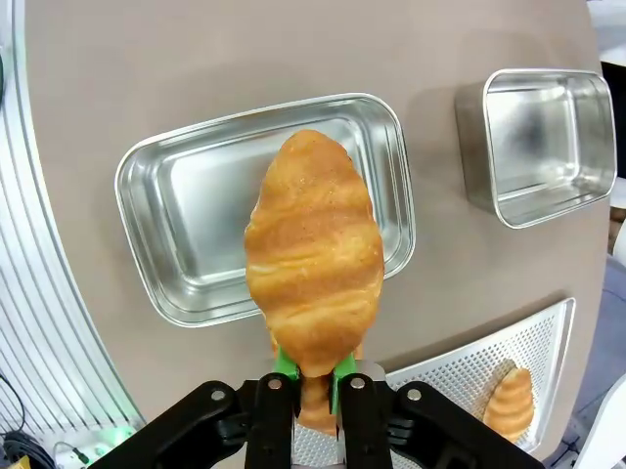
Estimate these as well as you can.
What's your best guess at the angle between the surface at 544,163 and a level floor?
~3 degrees
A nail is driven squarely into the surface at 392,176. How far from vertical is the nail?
~77 degrees
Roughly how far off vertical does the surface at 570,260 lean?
~90 degrees
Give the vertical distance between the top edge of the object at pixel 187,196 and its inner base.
~5.5 centimetres
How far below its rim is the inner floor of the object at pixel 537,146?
~5.4 centimetres
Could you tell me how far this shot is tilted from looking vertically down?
~18 degrees
